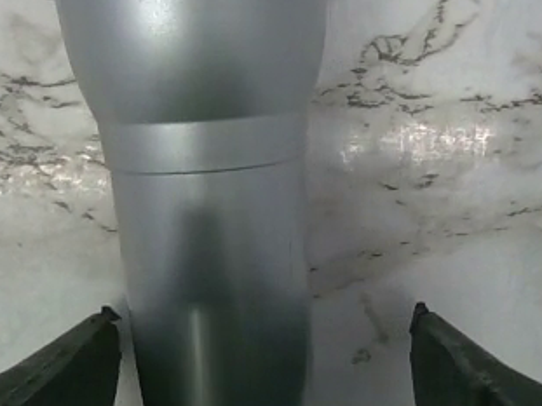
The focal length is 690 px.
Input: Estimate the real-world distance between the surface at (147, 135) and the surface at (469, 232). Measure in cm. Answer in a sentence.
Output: The surface at (147, 135) and the surface at (469, 232) sit about 7.8cm from each other.
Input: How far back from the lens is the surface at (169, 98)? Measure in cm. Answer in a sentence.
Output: The depth at the surface at (169, 98) is 10.5cm.
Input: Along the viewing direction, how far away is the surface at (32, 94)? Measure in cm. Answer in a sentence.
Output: Relative to the camera, the surface at (32, 94) sits at a depth of 14.7cm.
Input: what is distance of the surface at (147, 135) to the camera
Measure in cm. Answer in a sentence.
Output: The surface at (147, 135) sits 10.9cm from the camera.
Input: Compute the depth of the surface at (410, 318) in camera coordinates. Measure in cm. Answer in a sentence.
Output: The depth of the surface at (410, 318) is 15.3cm.
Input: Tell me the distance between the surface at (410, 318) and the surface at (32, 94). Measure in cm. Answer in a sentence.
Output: The direct distance between the surface at (410, 318) and the surface at (32, 94) works out to 9.6cm.
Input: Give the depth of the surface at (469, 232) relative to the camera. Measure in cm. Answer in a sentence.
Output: Seen from the camera, the surface at (469, 232) lies at a depth of 15.1cm.
